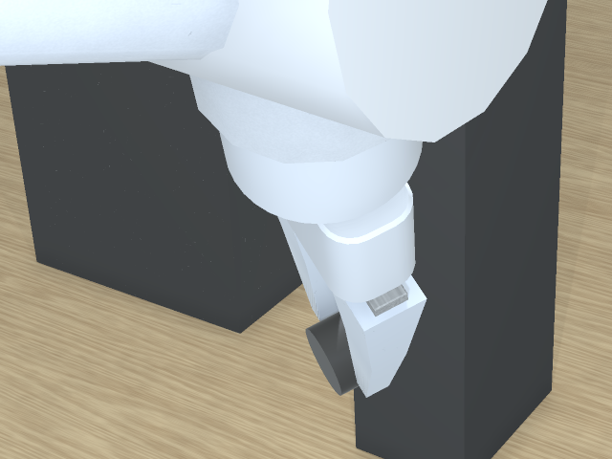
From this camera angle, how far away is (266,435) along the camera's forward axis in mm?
2218

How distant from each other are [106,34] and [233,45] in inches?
1.53

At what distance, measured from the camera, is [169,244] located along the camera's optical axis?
2459 millimetres

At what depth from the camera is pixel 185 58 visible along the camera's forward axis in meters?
0.402

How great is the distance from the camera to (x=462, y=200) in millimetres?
1855

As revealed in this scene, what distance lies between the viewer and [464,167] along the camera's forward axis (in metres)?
1.831

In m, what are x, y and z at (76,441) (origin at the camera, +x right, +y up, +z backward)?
(-0.347, -0.319, -2.229)

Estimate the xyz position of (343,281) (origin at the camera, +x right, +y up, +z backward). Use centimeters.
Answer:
(1.4, -1.9, -53.0)

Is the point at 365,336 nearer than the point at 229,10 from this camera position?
No

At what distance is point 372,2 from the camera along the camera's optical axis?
0.365 metres

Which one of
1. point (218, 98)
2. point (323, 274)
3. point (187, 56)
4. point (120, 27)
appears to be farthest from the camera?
point (323, 274)

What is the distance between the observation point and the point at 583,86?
10.650ft

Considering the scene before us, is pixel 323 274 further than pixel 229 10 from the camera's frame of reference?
Yes

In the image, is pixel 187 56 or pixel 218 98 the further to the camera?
pixel 218 98

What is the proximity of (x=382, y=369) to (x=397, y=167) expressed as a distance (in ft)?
0.452

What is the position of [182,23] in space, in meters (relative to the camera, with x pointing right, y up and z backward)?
(-0.031, 0.052, -0.371)

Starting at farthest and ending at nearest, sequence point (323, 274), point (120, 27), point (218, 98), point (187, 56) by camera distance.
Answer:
point (323, 274)
point (218, 98)
point (187, 56)
point (120, 27)

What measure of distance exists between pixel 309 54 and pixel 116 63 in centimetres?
200.9

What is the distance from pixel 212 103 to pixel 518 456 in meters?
1.761

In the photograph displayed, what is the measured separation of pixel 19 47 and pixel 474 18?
0.413ft

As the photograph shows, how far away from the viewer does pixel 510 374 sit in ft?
6.950

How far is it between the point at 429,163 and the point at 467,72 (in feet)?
4.780

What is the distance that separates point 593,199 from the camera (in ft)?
9.190
